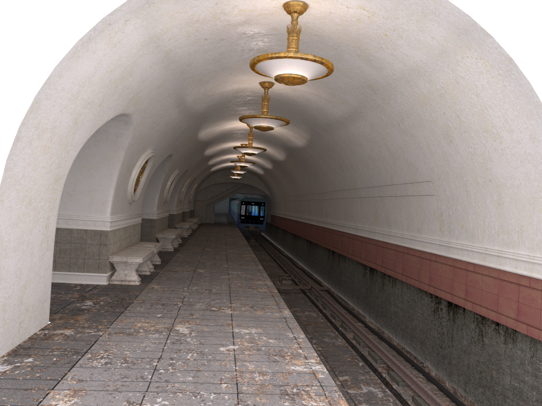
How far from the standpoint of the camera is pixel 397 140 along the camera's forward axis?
328 inches

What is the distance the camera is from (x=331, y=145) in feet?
39.6

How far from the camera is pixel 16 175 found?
4.42 metres

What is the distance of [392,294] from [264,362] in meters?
5.79

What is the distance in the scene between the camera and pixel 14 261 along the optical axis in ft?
15.2

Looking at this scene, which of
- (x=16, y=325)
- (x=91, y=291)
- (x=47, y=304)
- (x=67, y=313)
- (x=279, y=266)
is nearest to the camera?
(x=16, y=325)

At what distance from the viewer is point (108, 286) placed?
8.26 meters

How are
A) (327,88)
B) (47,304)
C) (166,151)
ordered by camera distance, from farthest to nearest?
(166,151), (327,88), (47,304)

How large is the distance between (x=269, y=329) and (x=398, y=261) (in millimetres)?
4281

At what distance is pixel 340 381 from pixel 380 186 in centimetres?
442

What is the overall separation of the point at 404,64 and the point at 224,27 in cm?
241

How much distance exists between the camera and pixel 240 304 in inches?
294

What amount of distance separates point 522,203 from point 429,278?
2806 millimetres

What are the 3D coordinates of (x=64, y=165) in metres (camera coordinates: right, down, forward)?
(-2.46, -0.45, 5.61)

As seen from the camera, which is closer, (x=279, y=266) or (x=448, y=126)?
(x=448, y=126)

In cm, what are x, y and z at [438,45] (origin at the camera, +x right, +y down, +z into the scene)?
(191, -180, 534)

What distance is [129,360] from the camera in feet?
15.1

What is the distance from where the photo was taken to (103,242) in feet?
27.7

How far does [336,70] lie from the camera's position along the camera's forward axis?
299 inches

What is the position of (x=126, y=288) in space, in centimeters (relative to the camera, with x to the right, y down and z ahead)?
(-252, 150, 821)

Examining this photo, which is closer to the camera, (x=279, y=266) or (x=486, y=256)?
(x=486, y=256)

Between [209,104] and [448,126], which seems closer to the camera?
[448,126]

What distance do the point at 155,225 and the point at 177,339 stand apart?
9.39 metres
